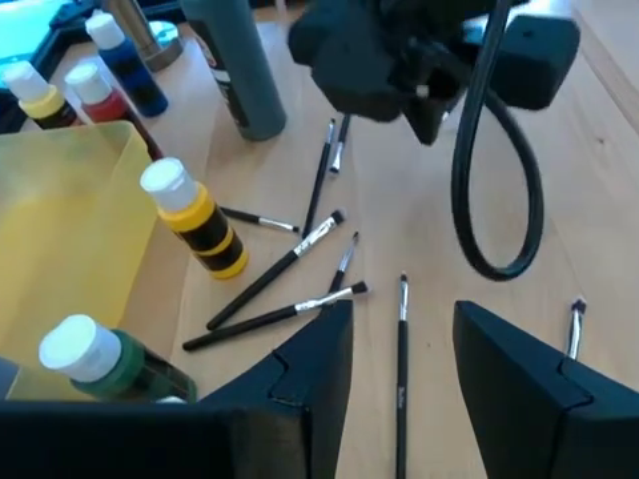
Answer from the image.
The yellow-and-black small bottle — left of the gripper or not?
Yes.
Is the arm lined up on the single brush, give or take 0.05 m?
No.
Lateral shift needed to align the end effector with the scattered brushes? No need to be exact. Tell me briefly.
0.06 m to the left, more or less.
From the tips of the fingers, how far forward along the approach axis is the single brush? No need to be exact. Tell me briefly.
0.14 m or so.
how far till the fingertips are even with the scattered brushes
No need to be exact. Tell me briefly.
0.16 m forward.
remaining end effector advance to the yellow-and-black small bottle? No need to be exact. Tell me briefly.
Approx. 0.17 m.
